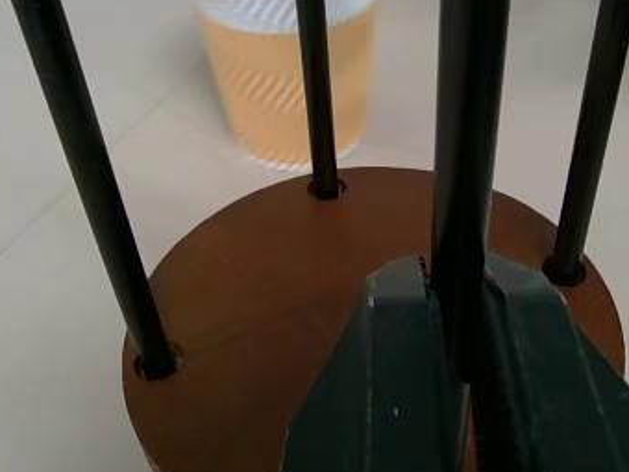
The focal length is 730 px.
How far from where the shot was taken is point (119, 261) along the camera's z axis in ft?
0.36

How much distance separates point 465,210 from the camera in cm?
7.7

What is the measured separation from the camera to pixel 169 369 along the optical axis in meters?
0.12

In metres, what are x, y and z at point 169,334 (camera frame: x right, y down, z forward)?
(-0.026, 0.017, 0.132)

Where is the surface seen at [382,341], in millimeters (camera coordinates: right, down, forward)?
(7, 10, 71)

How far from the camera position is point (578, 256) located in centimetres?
13.2

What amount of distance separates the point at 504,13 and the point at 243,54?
205 mm

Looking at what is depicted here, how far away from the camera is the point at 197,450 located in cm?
11.5

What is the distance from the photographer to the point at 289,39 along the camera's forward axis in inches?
9.99

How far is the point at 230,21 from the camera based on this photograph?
25.2 cm

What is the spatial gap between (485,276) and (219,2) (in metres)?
0.19

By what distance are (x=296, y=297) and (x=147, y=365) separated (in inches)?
1.13

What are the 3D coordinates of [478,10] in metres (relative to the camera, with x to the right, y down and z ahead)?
(0.015, -0.021, 0.066)

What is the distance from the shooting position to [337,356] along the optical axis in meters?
0.07

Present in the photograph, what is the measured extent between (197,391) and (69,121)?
49mm

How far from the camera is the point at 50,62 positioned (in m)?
0.10

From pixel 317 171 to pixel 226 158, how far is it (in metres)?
0.16

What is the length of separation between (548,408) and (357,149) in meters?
0.25
